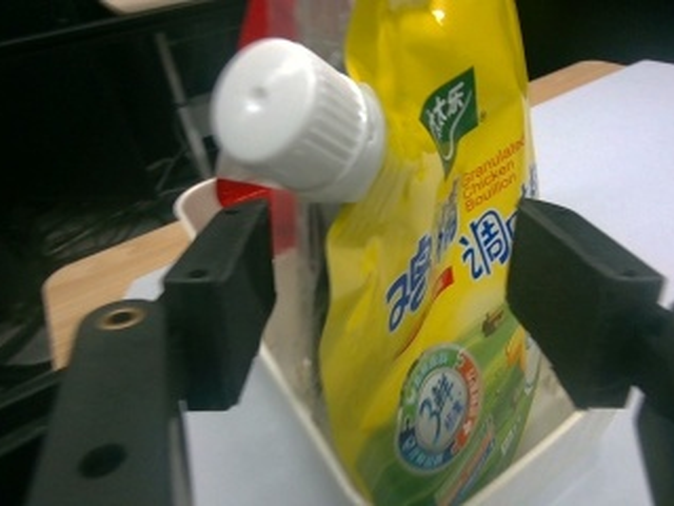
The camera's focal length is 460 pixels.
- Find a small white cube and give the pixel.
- Small white cube not visible
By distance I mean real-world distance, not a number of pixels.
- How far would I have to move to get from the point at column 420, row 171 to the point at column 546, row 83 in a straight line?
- 24.4 in
